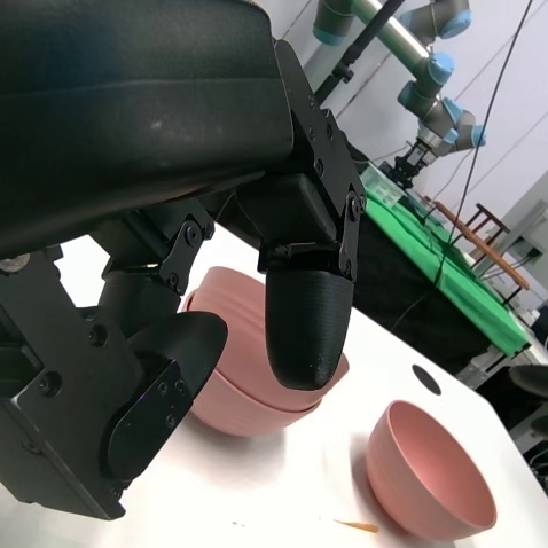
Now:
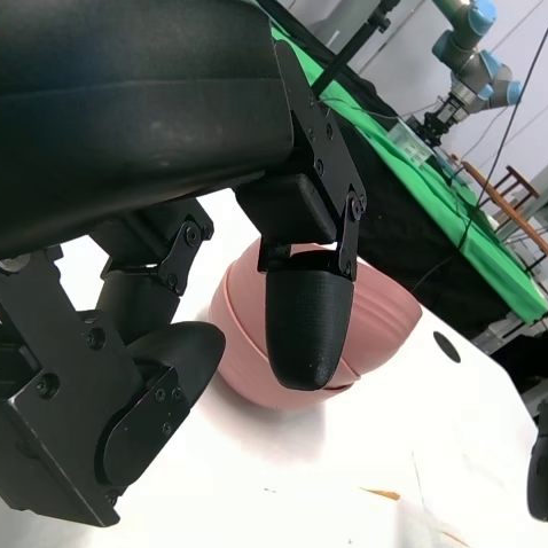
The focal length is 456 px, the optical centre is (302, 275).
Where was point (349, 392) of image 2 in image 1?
[324, 424]
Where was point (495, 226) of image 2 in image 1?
[471, 262]
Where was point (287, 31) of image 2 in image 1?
hidden
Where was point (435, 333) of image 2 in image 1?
[413, 366]
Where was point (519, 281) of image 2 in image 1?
[497, 313]
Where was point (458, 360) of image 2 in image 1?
[438, 392]
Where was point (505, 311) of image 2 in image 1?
[485, 344]
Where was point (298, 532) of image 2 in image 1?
out of view
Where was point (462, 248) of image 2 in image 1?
[438, 283]
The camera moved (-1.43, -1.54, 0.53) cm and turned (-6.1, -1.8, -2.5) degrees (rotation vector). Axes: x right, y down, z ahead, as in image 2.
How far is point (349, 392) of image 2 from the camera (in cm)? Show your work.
Same point in image 1: (324, 424)
Lens distortion: small
With the camera's turn undone = (324, 424) rotated by (6.1, 1.8, 2.5) degrees = (332, 373)
Shift in y = 373 - 392 = -19 px
Pixels from centre = 373 - 275 = 98 px
Depth = (focal length * move down - pixels from centre * move ahead) / shift = (456 * (-1.54) - 98 * 0.53) / (-19) = (-702.24 - 51.94) / (-19) = -754.18 / (-19) = 39.7 cm
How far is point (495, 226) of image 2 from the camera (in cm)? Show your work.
Same point in image 1: (471, 262)
Lens distortion: small
With the camera's turn undone = (471, 262) rotated by (6.1, 1.8, 2.5) degrees = (490, 221)
Shift in x = 490 - 495 = -5 px, too small to triangulate
Depth by eye ~ 151.1 cm
